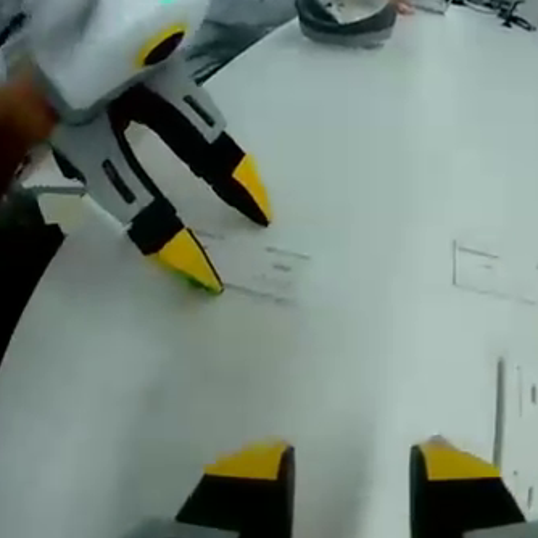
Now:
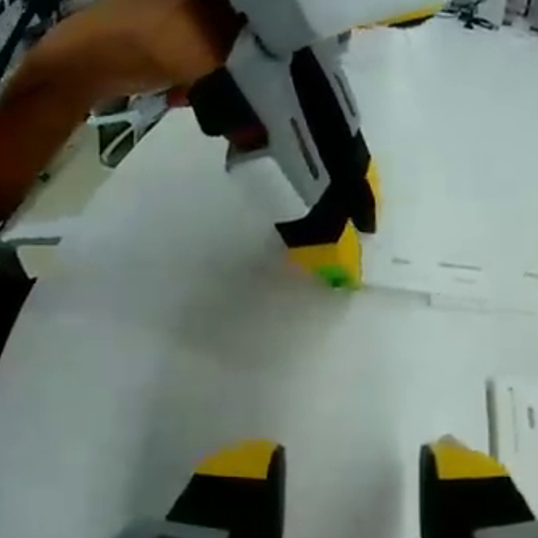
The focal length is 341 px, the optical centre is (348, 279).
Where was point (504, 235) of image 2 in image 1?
[523, 229]
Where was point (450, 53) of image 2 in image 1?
[485, 47]
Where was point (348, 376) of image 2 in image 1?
[372, 337]
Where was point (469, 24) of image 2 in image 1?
[507, 23]
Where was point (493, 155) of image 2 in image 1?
[519, 152]
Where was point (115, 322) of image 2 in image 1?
[146, 269]
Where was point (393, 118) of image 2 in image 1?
[428, 105]
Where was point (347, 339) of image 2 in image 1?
[372, 303]
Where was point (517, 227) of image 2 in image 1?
[535, 223]
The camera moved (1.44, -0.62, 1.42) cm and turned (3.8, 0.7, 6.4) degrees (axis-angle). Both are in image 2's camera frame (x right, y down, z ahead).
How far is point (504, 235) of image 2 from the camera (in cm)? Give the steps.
In image 1: (523, 229)
Lens distortion: too large to triangulate
Depth by eye ≈ 23.2 cm
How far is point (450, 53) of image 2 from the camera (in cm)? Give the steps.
In image 1: (485, 47)
Lens distortion: too large to triangulate
Depth by eye ≈ 56.9 cm
